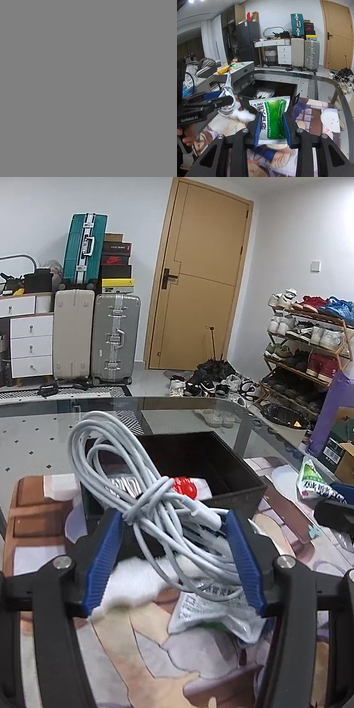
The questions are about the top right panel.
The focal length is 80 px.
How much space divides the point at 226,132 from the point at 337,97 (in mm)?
508

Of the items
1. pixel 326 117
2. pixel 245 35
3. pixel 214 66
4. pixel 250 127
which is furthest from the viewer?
pixel 245 35

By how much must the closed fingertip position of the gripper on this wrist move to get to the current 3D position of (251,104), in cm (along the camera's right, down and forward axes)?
(-3.5, -2.0, 0.7)

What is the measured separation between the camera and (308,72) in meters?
1.66

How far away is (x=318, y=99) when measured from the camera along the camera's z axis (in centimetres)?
31.8

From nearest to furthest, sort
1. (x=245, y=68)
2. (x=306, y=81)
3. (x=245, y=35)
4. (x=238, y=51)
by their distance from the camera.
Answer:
(x=306, y=81) → (x=245, y=68) → (x=245, y=35) → (x=238, y=51)

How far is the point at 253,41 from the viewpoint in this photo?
80.04 inches

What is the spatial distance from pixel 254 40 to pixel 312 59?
62.38 inches

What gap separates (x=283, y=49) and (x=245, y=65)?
3.541 ft

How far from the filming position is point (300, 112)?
0.860 ft

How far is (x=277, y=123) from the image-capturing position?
111 mm

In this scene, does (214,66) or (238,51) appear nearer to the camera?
(214,66)

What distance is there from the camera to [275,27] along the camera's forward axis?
1883 mm

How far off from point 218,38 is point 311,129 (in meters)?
3.71

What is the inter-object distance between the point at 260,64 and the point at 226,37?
67.54 inches

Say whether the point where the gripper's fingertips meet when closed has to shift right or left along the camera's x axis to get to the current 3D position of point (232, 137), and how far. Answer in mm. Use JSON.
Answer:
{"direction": "left", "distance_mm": 46}

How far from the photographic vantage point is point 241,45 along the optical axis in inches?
88.74

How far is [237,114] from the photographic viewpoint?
0.857 ft

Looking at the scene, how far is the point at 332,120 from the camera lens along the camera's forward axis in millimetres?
199

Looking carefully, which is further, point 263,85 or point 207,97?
point 263,85

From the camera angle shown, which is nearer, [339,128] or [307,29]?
[339,128]

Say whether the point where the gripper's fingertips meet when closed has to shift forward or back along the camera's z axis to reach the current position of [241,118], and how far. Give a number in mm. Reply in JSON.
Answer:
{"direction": "forward", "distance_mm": 125}

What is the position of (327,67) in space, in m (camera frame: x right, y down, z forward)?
(1.731, -0.652, 1.847)

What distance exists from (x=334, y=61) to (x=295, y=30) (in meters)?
1.35

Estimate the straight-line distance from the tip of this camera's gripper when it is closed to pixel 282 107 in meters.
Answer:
0.02

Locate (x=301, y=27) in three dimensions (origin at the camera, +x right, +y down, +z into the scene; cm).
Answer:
(75.8, -139.7, 135.9)

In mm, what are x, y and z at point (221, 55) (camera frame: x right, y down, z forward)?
(-1841, -1352, 2906)
